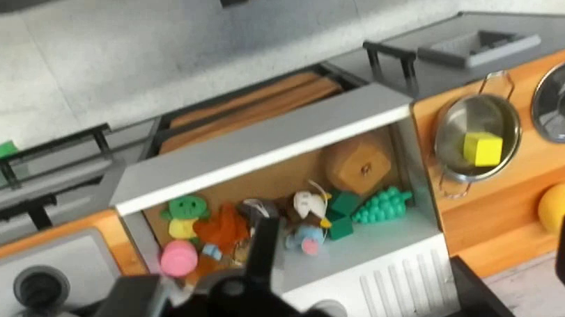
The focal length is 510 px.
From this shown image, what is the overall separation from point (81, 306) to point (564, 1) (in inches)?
51.32

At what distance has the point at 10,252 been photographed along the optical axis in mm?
588

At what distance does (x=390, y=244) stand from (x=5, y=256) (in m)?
0.425

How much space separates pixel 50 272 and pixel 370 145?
0.392 meters

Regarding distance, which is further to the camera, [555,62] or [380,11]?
[380,11]

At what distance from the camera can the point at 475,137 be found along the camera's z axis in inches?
22.26

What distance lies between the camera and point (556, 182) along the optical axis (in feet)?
2.003

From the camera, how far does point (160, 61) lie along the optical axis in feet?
4.088

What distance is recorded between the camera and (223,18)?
4.027 feet

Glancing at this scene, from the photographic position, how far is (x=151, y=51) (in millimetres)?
1238

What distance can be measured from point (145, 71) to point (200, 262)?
26.56 inches

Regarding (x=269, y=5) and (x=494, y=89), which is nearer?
(x=494, y=89)

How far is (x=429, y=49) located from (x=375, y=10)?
0.421 metres

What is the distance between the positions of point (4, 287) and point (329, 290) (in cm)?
35.0

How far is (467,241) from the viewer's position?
0.615 metres

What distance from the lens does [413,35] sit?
1155mm

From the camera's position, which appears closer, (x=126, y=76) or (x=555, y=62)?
(x=555, y=62)

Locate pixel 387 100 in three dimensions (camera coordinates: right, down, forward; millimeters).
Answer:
(136, -75, 651)

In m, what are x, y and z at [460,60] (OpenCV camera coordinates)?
(0.259, -0.143, 0.725)

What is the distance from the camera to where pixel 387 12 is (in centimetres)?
124.8

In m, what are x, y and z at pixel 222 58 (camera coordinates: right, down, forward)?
(-0.139, -0.238, 1.253)
